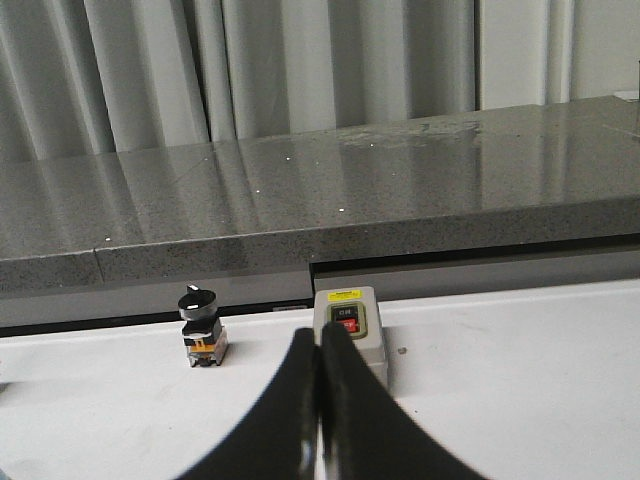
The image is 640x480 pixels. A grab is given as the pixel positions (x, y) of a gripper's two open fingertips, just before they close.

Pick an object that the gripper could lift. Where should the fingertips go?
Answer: [[171, 322], [229, 314]]

